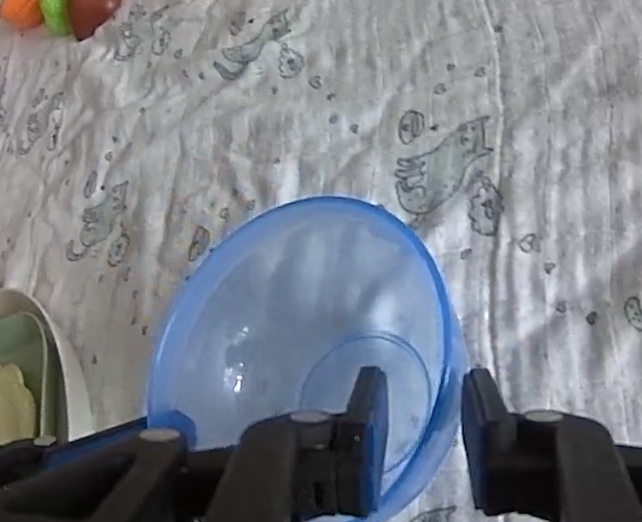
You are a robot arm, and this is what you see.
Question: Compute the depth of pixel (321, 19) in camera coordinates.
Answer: 310 mm.

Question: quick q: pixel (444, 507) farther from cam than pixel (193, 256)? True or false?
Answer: False.

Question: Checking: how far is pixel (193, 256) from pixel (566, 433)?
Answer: 225 mm.

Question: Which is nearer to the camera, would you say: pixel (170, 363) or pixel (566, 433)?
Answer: Pixel (566, 433).

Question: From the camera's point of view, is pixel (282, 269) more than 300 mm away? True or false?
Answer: False.

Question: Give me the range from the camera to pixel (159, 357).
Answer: 193 mm.

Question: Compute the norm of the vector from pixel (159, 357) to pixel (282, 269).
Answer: 44 mm.

